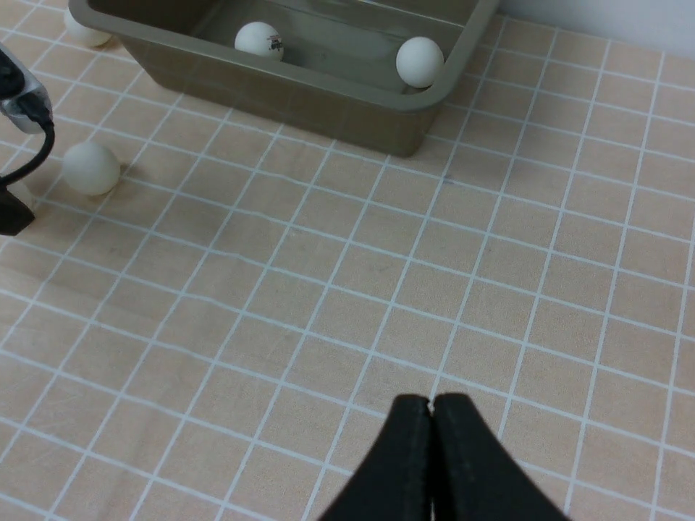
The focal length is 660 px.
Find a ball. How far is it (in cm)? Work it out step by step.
Pixel: (419, 58)
Endpoints: (406, 82), (431, 40)
Apparent size = √((431 − 406)² + (82 − 40)²) = 49 px
Physical size ≈ 3.9 cm
Distance = focal length × physical size / apparent size = 660 × 3.9 / 49 = 52.5 cm
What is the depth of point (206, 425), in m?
0.414
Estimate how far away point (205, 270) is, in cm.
47.2
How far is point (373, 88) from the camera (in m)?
0.440
